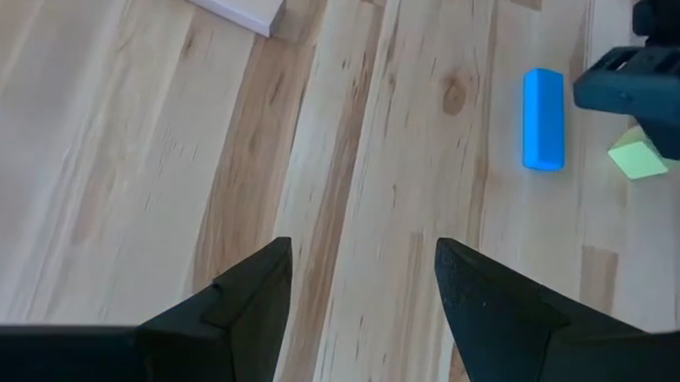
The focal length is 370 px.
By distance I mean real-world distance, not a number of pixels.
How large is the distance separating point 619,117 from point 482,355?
317mm

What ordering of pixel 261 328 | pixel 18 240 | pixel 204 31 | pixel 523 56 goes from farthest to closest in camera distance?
1. pixel 523 56
2. pixel 204 31
3. pixel 18 240
4. pixel 261 328

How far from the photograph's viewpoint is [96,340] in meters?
0.034

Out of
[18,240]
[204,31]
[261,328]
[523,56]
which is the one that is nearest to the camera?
[261,328]

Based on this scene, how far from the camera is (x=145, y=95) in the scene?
237 millimetres

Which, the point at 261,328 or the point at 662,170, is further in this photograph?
the point at 662,170

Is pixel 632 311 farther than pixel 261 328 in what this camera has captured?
Yes

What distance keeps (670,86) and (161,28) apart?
0.303 meters

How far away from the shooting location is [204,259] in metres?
0.225

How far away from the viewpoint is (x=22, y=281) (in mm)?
204

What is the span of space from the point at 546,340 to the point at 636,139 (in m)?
0.295

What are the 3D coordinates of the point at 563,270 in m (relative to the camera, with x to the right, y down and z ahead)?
(0.165, 0.058, 0.269)

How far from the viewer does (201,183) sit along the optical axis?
0.767ft

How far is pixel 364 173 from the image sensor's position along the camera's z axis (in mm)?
255

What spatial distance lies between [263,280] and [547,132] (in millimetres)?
269

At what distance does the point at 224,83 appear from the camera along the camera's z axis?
0.249 meters

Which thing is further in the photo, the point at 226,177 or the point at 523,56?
the point at 523,56

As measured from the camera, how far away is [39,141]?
0.721 ft

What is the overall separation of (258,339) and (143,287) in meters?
0.177

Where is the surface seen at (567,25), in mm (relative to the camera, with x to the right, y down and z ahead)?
(195, -142, 314)

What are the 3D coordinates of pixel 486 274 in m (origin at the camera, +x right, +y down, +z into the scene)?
(0.032, 0.019, 0.081)

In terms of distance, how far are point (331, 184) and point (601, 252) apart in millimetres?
213

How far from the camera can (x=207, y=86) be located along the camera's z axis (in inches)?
9.70
